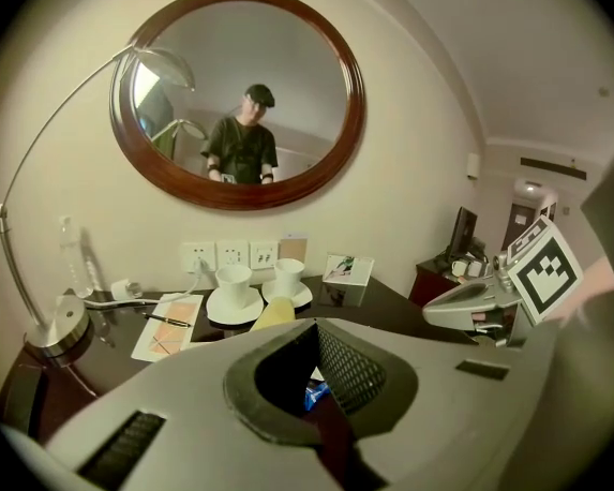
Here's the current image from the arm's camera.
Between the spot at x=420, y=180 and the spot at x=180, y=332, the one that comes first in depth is the spot at x=180, y=332.
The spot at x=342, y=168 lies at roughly 21.2 inches from the camera.
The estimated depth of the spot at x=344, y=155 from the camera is 19.6 inches.
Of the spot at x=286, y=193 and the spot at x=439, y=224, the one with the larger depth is the spot at x=439, y=224.
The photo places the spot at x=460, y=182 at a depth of 48.2 inches.
